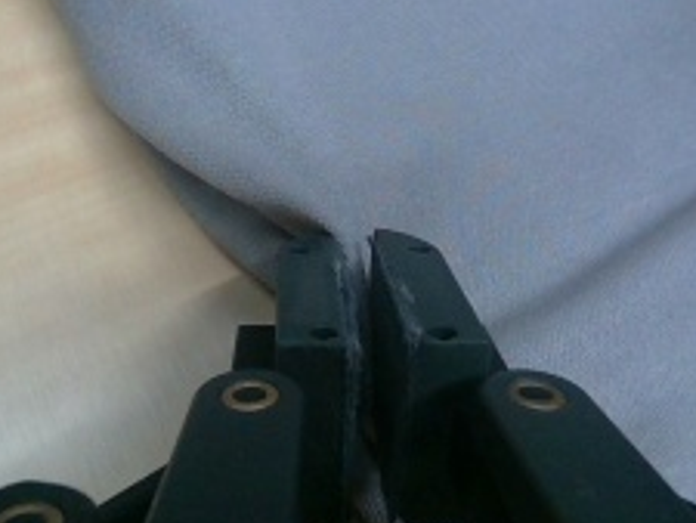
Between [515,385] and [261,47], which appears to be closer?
[515,385]

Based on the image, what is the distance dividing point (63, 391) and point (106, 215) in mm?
33

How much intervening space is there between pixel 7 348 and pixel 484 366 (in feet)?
0.246

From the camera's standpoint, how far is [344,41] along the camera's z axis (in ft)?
0.455

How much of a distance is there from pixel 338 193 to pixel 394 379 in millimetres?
40

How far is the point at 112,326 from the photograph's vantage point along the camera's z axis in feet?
0.356

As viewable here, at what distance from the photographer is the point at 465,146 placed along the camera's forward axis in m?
0.127

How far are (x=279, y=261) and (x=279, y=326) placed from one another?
15 mm

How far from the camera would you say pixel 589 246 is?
0.381 feet

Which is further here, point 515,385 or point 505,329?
point 505,329

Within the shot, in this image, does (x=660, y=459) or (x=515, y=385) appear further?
(x=660, y=459)

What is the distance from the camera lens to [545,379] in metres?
0.074

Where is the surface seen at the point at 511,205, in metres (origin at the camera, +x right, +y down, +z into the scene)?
(0.028, -0.010, 0.119)

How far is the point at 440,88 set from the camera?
5.34 inches

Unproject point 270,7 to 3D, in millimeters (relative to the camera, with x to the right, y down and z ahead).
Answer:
(-16, -53, 140)

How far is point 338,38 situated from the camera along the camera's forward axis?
5.46 inches

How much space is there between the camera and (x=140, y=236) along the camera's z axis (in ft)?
0.385

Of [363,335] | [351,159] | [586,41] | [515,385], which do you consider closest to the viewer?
[515,385]

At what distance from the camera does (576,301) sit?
0.106 m

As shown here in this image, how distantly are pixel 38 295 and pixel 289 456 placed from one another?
0.220ft

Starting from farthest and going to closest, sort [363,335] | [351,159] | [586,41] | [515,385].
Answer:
1. [586,41]
2. [351,159]
3. [363,335]
4. [515,385]

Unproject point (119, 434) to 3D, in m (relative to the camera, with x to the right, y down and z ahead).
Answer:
(-0.035, 0.027, 0.100)
